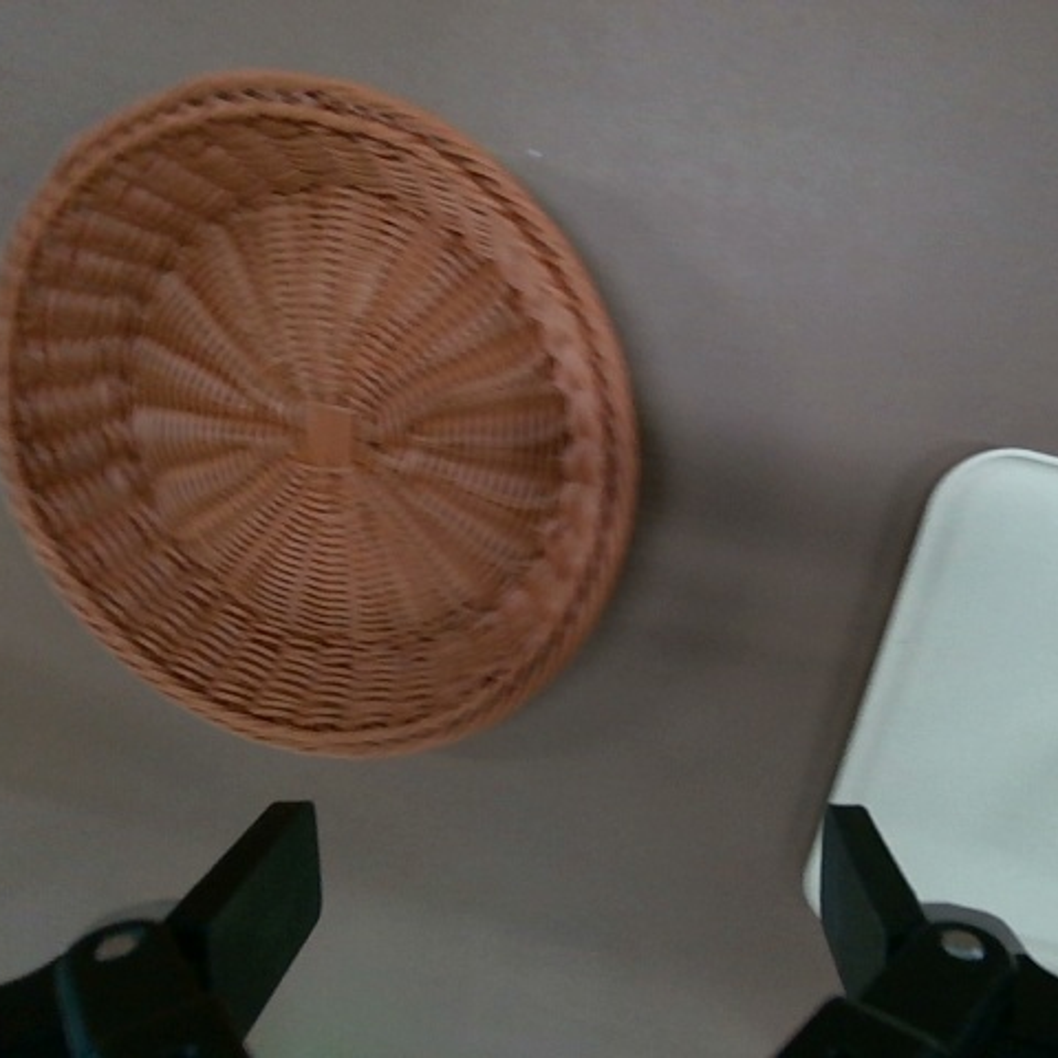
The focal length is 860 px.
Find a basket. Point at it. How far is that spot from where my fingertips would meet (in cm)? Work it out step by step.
Where the fingertips would meet: pixel (577, 814), depth ≈ 16.3 cm
Basket: pixel (314, 413), depth ≈ 40.1 cm
Ahead = object depth - fingertip depth = 40.1 - 16.3 = 23.8 cm
Right of the fingertips ≈ -14.1 cm
Down from the fingertips ≈ -11.2 cm
Distance = √(ahead² + right² + down²) = √(23.8² + (-14.1)² + (-11.2)²) = 29.8 cm
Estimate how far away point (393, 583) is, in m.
0.422
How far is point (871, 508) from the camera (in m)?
0.397
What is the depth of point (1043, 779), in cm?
42.1
